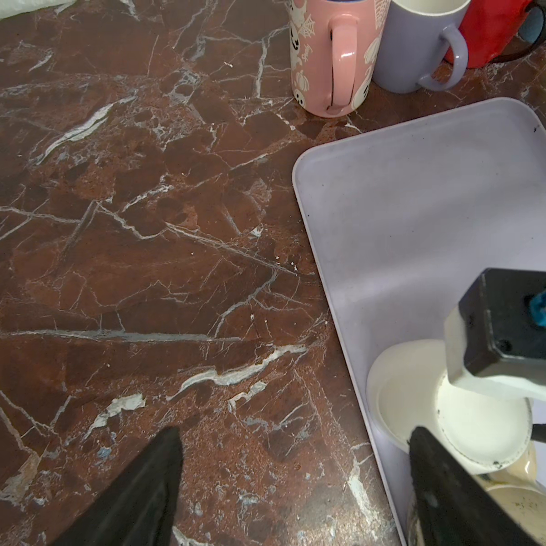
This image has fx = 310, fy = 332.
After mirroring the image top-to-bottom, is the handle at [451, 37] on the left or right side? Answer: Right
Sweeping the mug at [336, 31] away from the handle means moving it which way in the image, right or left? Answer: Left
